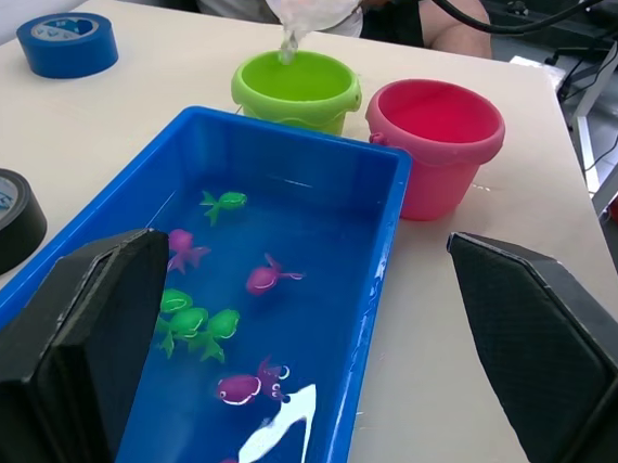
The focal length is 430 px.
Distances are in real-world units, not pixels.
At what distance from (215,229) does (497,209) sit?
274 millimetres

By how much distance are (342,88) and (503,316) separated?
1.238 feet

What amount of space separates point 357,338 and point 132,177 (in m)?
0.195

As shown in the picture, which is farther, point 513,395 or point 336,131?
point 336,131

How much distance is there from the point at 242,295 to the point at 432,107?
10.32 inches

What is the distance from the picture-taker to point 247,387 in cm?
25.1

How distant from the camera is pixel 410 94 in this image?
1.343 feet

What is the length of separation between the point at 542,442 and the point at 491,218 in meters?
0.370

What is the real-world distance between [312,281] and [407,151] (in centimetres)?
12.7

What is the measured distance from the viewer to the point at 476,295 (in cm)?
9.1

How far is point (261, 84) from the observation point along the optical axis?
1.382ft

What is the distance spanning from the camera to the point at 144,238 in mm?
85

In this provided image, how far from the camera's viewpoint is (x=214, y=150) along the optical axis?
37.8 cm

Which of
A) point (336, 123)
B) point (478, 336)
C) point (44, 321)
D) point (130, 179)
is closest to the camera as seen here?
point (44, 321)

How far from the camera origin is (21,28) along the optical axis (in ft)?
1.831

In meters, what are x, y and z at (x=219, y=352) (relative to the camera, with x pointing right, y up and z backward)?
(-0.056, -0.076, -0.263)

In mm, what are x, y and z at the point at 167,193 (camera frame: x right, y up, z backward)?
(-119, 31, -352)

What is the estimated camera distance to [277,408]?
0.246m

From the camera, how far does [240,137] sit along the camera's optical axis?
363 mm

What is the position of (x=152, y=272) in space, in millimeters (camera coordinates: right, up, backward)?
(-33, -9, -87)

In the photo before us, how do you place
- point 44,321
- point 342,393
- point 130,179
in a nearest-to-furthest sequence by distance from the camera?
point 44,321
point 342,393
point 130,179

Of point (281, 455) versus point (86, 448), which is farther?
point (281, 455)

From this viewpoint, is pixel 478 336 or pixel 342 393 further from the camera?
pixel 342 393
